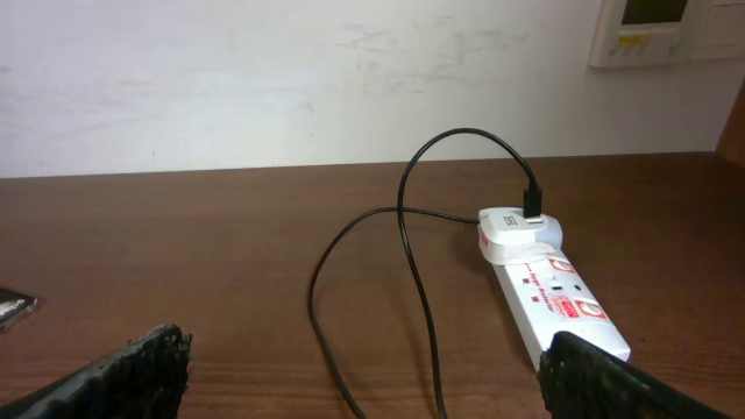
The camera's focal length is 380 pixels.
> If the phone and the white adapter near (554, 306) swapped places, on which side of the white adapter would the phone then be in the image, right or left?
Right.
> If a laser dot intended for the white adapter fell on the phone, would the dot be off to the left or right of where it should be?
Left.
